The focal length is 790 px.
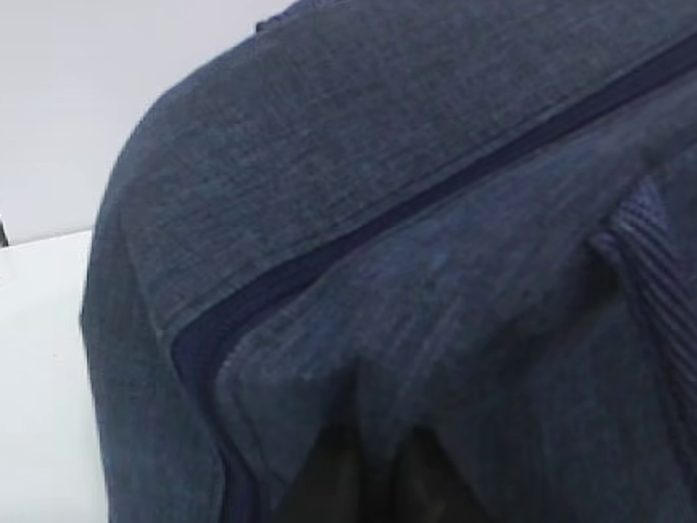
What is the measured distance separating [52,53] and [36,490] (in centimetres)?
22.0

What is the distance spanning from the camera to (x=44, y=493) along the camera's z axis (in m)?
0.299

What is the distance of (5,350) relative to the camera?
0.368 meters

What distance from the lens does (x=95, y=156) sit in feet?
1.487

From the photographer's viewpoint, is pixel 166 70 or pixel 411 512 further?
pixel 166 70

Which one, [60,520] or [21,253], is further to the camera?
[21,253]

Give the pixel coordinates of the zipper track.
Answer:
(493, 158)

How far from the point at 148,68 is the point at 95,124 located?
0.145 feet

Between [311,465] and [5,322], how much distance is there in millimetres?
324

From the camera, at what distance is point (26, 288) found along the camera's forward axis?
0.408 metres

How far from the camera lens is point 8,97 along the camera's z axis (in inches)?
16.15

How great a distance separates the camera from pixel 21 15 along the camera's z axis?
0.391 meters

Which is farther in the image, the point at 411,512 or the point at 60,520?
the point at 60,520

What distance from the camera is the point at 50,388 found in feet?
1.135

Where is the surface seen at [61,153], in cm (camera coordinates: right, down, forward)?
(-15.7, -5.9, 44.1)

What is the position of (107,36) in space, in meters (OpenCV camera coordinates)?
(-0.123, -0.115, 0.411)

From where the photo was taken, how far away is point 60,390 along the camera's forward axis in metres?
0.345
